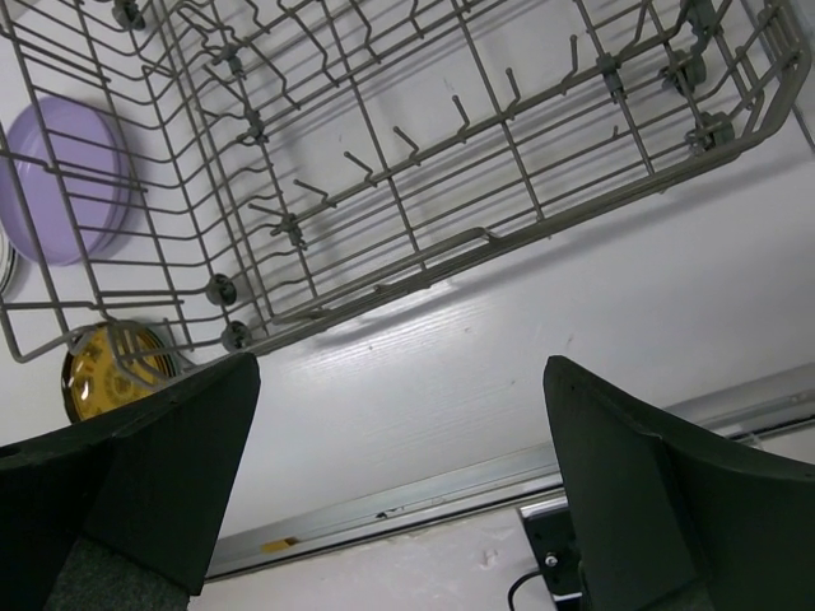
Where along the depth axis is the rack near 383,153, counting from the camera in centimetres? Roughly is fine.
Answer: 47 centimetres
I need to center on the rack near 383,153. Shift left or right?
Answer: left
